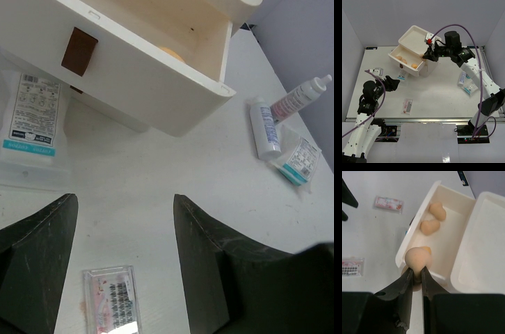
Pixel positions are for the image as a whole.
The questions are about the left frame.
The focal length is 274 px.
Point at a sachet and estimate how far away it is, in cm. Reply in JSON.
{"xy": [33, 118], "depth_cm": 34.4}
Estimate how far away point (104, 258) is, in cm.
35.8
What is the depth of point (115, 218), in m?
0.388
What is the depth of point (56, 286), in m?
0.113
